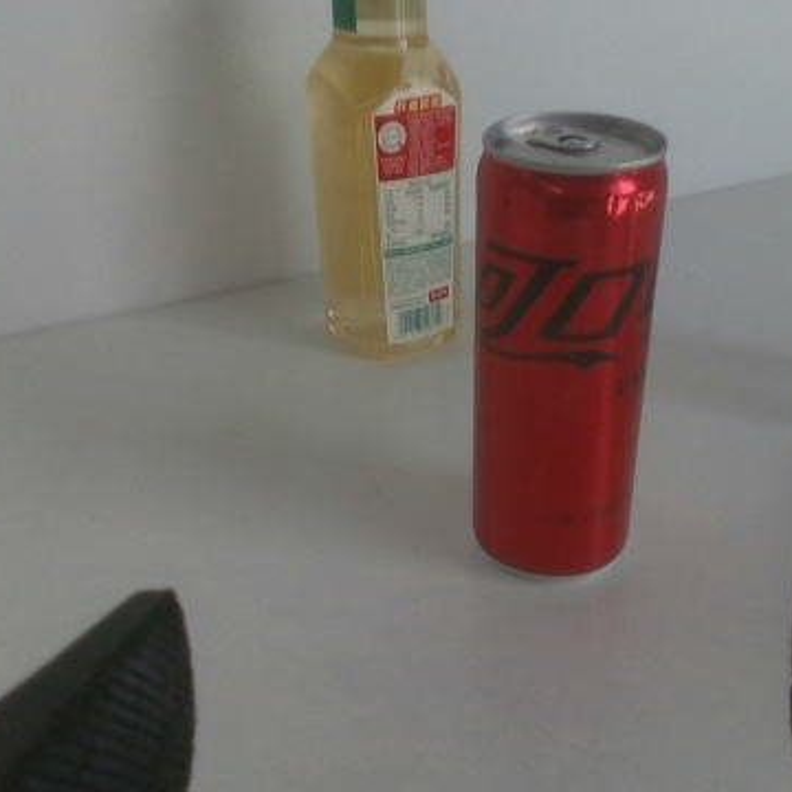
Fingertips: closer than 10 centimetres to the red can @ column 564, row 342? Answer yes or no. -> No
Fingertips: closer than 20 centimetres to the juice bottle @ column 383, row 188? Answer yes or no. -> No
